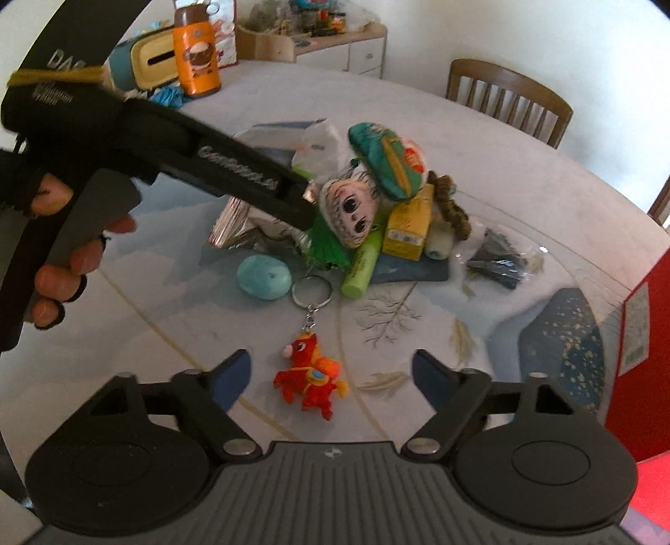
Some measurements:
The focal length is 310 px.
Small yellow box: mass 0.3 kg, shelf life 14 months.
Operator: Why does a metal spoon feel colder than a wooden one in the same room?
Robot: Metal conducts heat away from the skin faster than wood does, so it feels colder at the same temperature.
Operator: How far does the green marker at 364,268 lie from the point of view of this shot, in inches? Return JSON.
Robot: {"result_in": 8.7}
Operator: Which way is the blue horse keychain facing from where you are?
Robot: The horse keychain is red, not blue; it faces left.
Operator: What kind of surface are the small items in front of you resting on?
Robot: They are on a pale, rounded table decorated with leaf shapes and thin gold lines.
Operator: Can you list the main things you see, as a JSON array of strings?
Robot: ["red horse keychain", "light blue egg-shaped object", "green tube", "small yellow box", "wrapper with a cartoon face", "teal packet", "dark item in clear plastic", "orange bottle with a brown cap", "red box", "wooden chair", "hand holding a black tool"]
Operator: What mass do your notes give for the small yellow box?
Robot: 0.3 kg
